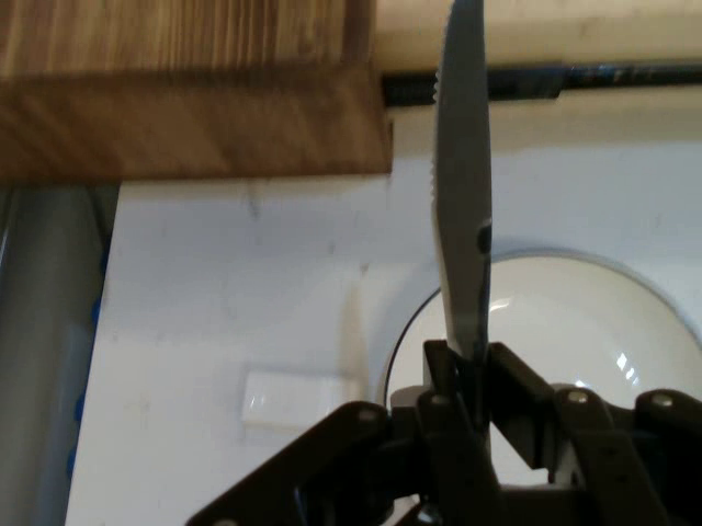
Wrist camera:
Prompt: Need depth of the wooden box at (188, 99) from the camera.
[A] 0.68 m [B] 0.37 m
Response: [B] 0.37 m

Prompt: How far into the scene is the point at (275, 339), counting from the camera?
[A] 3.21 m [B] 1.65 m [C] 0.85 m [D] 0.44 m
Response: [D] 0.44 m

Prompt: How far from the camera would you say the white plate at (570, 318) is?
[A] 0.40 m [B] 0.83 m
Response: [A] 0.40 m

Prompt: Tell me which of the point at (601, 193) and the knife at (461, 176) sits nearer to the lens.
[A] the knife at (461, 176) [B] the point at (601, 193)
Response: [A] the knife at (461, 176)

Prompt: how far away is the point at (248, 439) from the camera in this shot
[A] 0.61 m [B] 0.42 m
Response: [B] 0.42 m

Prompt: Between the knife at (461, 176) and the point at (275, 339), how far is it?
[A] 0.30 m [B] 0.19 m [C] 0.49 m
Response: [A] 0.30 m

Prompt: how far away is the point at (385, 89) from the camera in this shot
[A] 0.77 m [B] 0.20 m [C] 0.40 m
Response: [C] 0.40 m

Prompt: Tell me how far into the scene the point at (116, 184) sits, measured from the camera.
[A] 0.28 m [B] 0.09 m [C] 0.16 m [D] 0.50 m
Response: [D] 0.50 m

